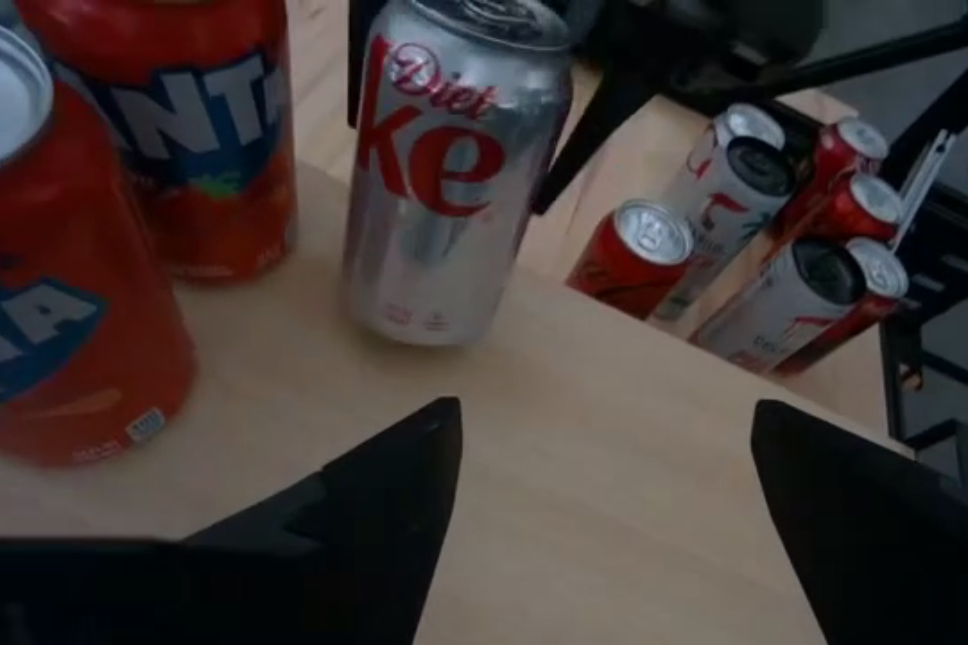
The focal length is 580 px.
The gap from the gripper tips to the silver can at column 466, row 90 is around 4 inches.
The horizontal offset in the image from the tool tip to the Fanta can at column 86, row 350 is 5 inches left.
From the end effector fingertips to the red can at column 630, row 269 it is 10 inches.
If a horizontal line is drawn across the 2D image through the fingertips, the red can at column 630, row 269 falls above it.
